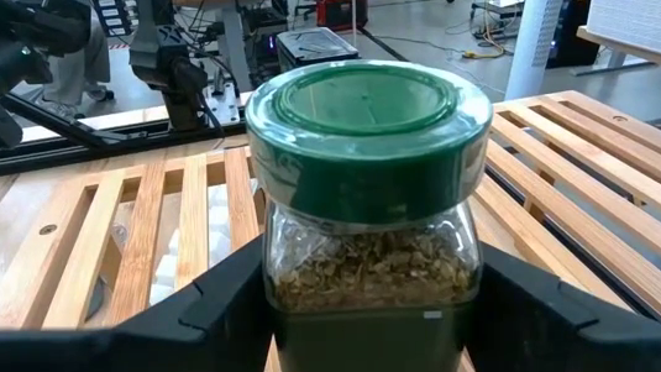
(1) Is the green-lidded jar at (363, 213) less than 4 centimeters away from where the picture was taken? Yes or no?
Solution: no
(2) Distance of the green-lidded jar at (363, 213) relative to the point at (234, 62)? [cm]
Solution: around 225.6 centimeters
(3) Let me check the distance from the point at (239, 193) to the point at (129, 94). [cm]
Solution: around 309.6 centimeters
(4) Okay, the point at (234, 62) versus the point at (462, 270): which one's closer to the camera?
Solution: the point at (462, 270)
